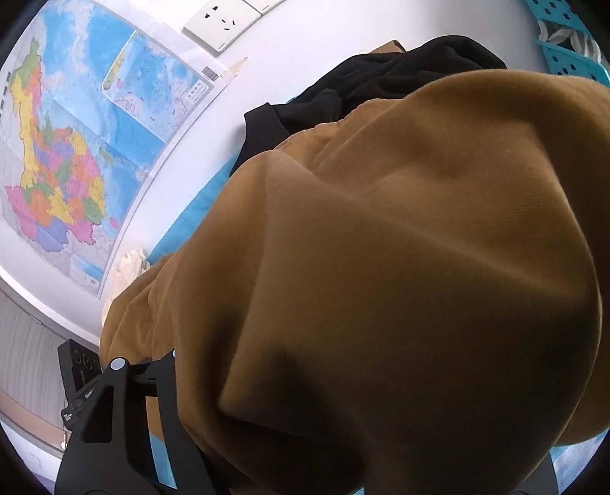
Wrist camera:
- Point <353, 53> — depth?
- It's about 26.2 cm away.
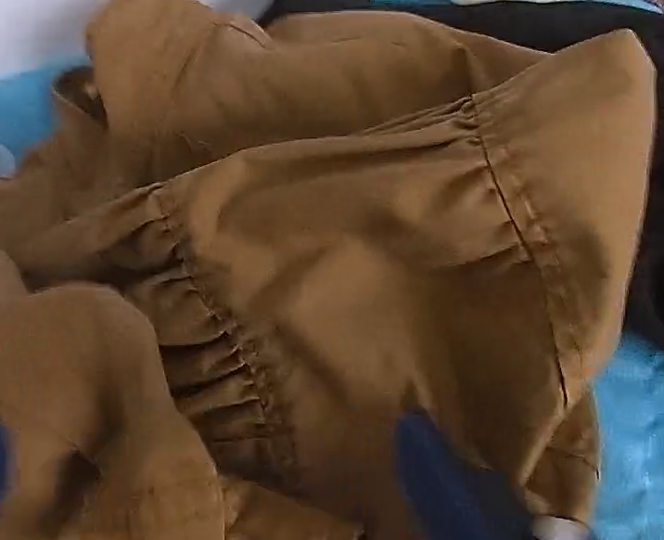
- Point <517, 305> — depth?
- It's about 15.6 cm away.
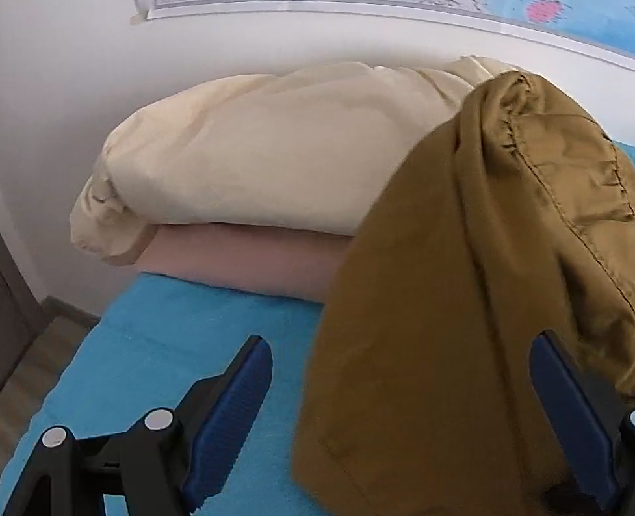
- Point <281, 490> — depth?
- It's about 15.9 cm away.
